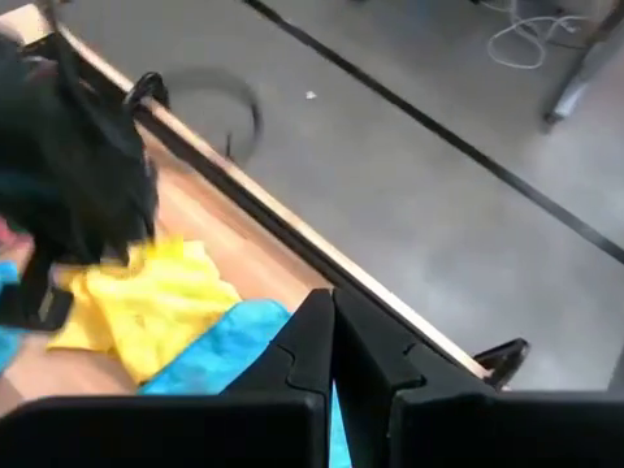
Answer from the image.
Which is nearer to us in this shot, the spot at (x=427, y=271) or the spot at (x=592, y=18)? the spot at (x=427, y=271)
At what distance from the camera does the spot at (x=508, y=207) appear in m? 1.82 m
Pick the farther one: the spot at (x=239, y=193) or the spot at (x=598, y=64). the spot at (x=598, y=64)
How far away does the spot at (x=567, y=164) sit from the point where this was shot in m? 2.02 m
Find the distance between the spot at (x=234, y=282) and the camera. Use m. 0.52 m
